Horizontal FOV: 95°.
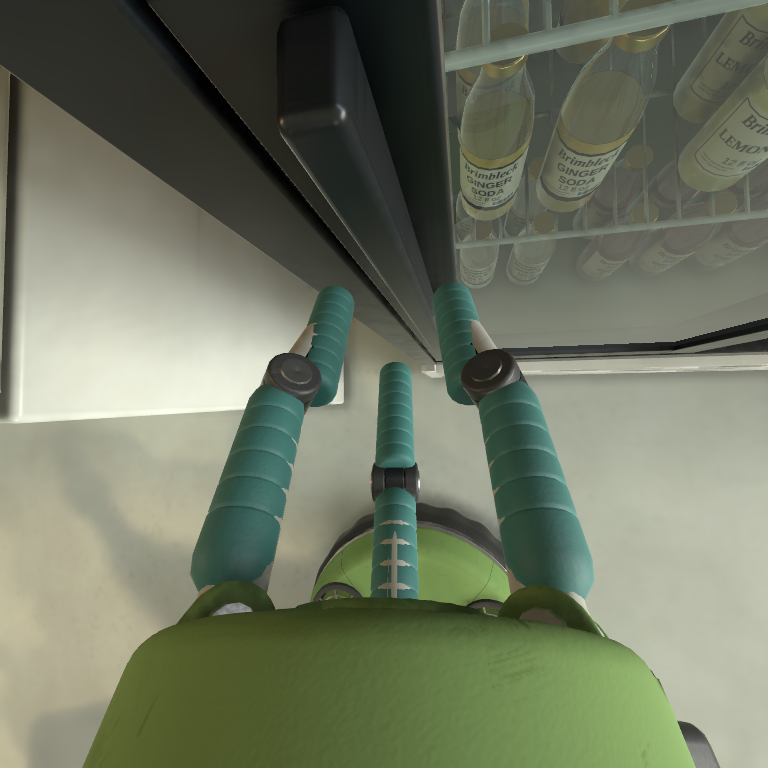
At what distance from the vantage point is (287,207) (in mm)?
123

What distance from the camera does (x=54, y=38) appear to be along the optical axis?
0.213 feet

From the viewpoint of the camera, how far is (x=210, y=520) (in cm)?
6.2

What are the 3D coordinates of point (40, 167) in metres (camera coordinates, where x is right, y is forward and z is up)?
(-0.290, 0.297, 0.183)

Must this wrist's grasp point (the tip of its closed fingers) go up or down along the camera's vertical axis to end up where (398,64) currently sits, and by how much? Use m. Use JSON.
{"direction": "up", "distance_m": 0.052}

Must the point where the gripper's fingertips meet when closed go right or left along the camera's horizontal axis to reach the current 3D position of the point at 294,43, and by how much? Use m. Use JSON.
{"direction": "left", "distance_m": 0.019}

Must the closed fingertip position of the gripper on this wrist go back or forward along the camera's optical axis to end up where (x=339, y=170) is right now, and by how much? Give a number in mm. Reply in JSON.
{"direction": "back", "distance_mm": 57}

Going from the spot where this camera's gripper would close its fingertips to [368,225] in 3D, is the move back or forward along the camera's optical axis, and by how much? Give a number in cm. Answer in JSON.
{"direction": "back", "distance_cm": 3.3}

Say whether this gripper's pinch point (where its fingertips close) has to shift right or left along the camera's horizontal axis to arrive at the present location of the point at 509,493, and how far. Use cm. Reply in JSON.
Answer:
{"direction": "right", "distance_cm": 1.9}

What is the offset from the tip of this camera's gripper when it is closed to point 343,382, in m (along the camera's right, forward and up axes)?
(-0.122, 0.900, -0.010)

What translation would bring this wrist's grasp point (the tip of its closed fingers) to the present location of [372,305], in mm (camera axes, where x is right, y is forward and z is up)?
(-12, 127, 43)

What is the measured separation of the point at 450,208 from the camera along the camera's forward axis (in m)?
0.13

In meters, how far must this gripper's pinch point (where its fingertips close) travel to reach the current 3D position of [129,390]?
0.37

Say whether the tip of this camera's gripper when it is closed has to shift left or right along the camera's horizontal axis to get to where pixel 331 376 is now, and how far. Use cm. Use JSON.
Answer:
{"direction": "left", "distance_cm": 1.8}

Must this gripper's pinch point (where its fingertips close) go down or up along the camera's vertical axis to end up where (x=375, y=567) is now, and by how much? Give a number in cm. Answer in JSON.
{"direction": "down", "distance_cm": 6.8}

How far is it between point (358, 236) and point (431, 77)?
0.04m

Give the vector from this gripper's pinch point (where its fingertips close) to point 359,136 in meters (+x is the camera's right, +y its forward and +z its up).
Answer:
(-0.008, -0.062, 0.033)

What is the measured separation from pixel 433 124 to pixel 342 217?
0.03 m

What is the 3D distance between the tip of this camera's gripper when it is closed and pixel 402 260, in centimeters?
3.0

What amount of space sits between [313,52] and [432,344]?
26.3 centimetres
